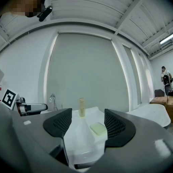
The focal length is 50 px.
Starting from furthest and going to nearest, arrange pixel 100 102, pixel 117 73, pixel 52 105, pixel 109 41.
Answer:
pixel 109 41 > pixel 117 73 > pixel 100 102 > pixel 52 105

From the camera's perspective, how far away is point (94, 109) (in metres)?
0.629

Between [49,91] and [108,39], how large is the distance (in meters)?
1.993

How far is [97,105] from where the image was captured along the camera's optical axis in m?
0.811

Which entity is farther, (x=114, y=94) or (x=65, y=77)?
(x=114, y=94)

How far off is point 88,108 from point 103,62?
0.883 meters

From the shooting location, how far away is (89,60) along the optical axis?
0.900 metres

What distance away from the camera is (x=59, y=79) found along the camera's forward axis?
0.749m

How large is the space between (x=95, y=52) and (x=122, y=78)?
2.760ft

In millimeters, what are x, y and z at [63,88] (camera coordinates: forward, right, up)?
(746, -349, -24)

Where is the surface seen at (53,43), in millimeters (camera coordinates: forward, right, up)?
(780, -707, 908)

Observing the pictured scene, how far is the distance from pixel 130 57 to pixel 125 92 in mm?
1291

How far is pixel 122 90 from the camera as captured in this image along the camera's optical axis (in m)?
0.967

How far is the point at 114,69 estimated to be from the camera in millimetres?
996

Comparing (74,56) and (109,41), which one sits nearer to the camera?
(74,56)

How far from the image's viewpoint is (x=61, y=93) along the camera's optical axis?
729mm

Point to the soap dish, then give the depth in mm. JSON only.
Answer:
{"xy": [98, 128], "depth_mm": 291}

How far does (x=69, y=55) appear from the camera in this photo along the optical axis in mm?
832
